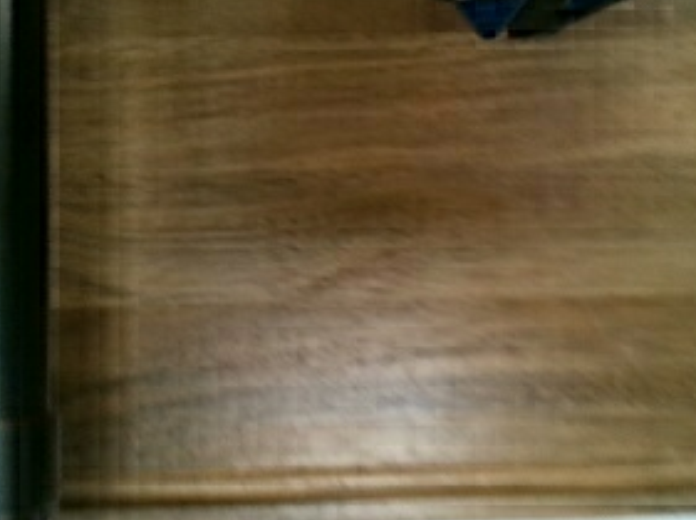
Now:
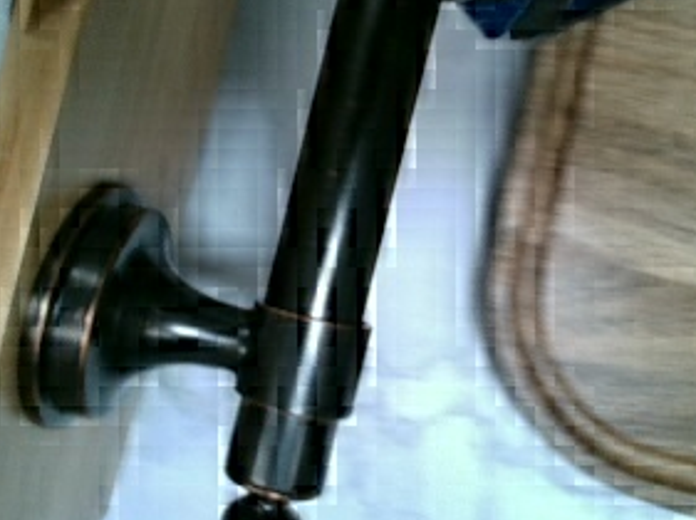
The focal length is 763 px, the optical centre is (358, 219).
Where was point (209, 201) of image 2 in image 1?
out of view
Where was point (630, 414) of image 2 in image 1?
out of view
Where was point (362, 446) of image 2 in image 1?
out of view
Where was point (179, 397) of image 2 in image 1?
out of view
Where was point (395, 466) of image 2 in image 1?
out of view
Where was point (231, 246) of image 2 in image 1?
out of view
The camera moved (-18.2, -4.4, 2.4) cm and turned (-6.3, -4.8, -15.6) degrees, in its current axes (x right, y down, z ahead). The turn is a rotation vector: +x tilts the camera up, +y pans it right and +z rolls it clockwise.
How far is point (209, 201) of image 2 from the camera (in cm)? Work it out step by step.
In image 1: out of view, so can't triangulate
Depth by eye ≈ 24.7 cm
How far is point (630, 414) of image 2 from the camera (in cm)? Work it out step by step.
In image 1: out of view, so can't triangulate
Depth by eye ≈ 22.3 cm
